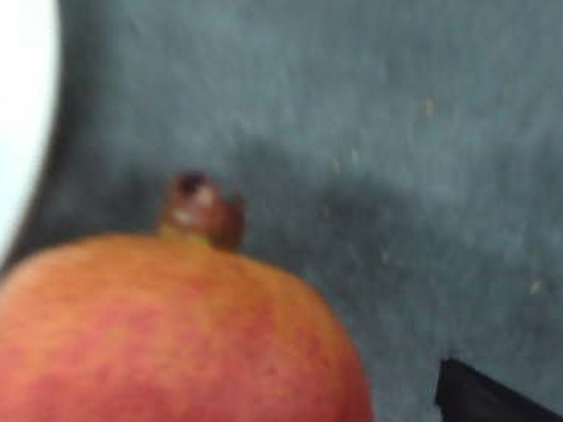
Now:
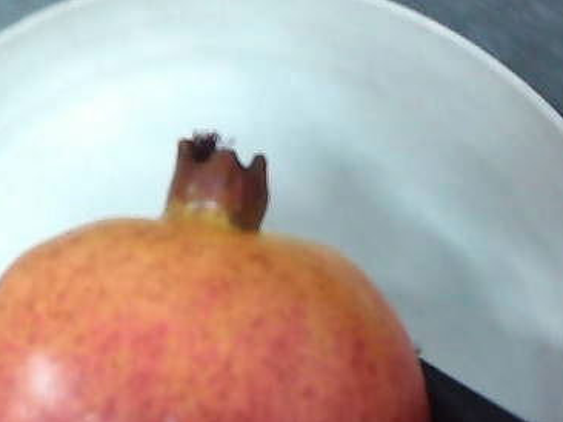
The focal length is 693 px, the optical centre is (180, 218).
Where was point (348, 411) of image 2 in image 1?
moved
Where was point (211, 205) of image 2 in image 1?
moved
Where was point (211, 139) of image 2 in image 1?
moved
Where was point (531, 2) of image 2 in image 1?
out of view
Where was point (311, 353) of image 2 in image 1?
moved
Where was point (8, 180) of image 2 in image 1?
out of view
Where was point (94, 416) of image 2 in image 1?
moved
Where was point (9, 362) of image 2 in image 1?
moved
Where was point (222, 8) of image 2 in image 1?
out of view
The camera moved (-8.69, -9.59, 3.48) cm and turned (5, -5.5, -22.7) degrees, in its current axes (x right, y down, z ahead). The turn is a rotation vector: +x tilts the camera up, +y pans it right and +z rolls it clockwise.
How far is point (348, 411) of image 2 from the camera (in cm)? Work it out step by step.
Same point in image 1: it moved, so can't triangulate
Depth ≈ 8.7 cm
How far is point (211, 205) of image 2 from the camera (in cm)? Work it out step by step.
Same point in image 1: it moved, so can't triangulate
Depth ≈ 10.3 cm
